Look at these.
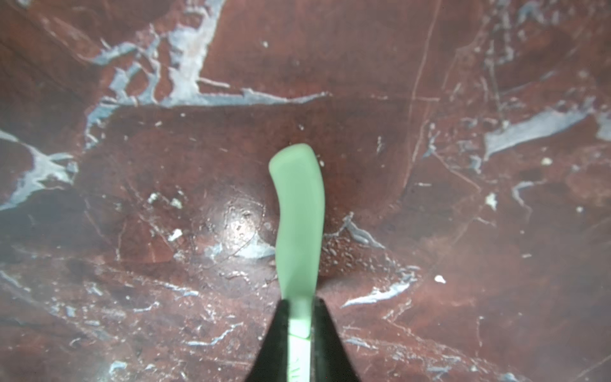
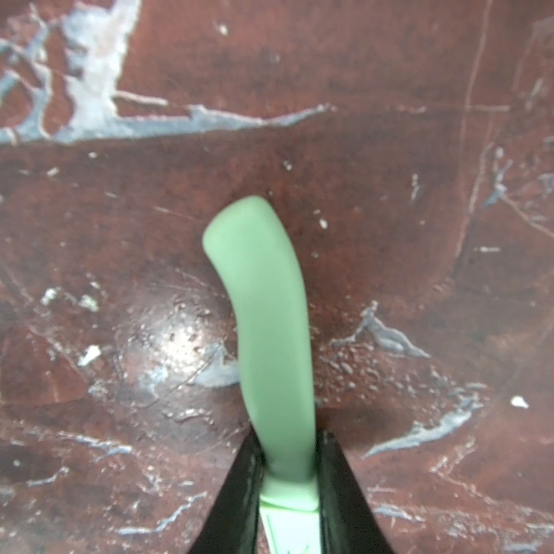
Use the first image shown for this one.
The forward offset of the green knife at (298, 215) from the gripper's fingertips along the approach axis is 1.1 cm.
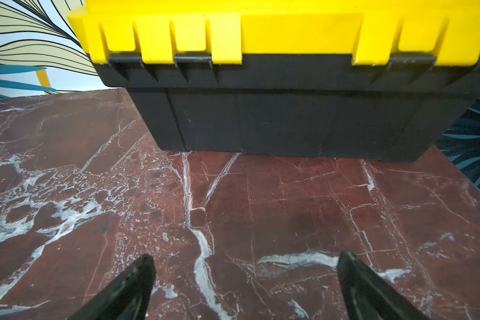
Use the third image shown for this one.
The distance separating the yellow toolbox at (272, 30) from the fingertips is 13.8 cm.
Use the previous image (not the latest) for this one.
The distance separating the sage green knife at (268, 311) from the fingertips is 4.6 cm.
